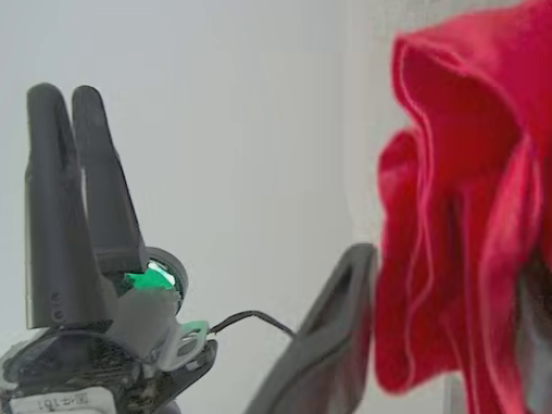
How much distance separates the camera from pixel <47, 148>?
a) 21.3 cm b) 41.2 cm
a

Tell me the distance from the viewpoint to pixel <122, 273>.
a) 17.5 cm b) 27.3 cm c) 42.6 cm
b

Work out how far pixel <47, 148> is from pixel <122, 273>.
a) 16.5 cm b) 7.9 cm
b

